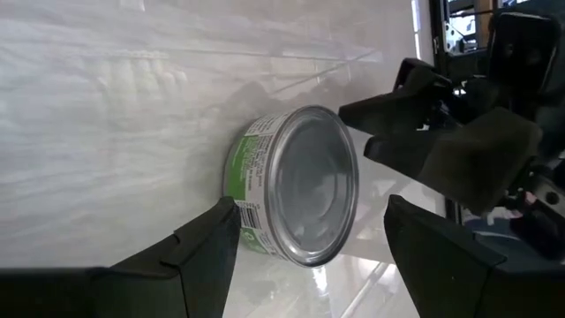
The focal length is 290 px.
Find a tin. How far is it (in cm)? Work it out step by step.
Pixel: (305, 186)
Opposite edges: (290, 110), (290, 261)
Size in pixels = 261 − 110 = 151 px
Real size ≈ 7.1 cm
Depth = focal length × real size / size in pixels = 290 × 7.1 / 151 = 13.6 cm
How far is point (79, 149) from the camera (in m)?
0.10
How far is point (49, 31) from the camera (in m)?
0.10
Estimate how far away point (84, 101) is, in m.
0.10
